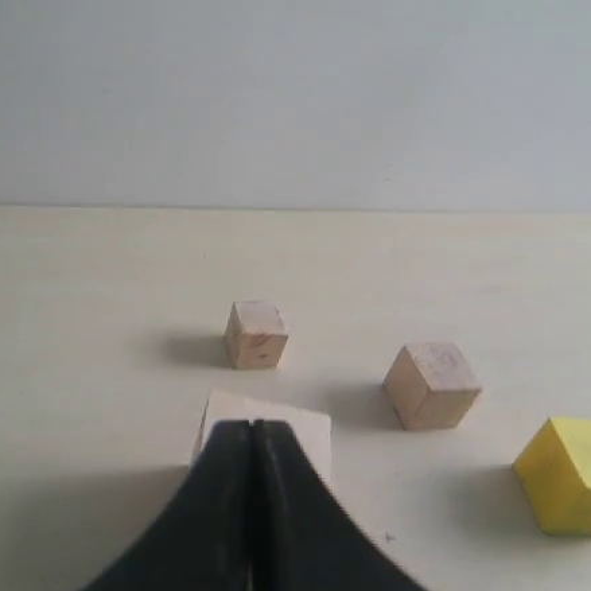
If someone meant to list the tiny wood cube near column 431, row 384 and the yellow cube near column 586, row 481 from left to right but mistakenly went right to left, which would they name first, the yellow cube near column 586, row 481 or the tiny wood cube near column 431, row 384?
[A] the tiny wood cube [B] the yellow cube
[B]
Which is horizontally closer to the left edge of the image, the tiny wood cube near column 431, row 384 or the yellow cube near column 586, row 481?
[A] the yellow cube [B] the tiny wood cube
[B]
